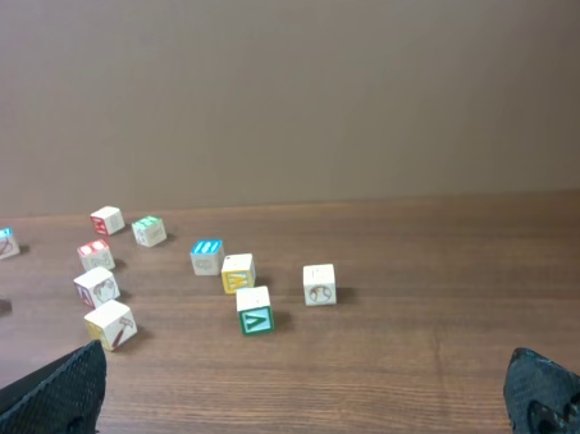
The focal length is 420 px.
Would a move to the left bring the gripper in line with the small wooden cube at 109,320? yep
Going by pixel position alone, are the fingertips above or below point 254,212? In the photo, the fingertips are below point 254,212.
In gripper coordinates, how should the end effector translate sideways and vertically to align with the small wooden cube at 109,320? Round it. You'd move 18 centimeters left and 17 centimeters down.
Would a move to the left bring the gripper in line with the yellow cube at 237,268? yep
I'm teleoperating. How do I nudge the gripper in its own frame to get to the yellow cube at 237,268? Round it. The gripper should go 7 centimeters left, 16 centimeters down and 29 centimeters forward.
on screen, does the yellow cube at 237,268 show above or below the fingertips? The yellow cube at 237,268 appears above the fingertips in the image.
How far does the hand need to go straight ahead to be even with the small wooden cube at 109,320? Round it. Around 22 centimeters forward.
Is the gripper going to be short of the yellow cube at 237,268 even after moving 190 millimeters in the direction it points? yep
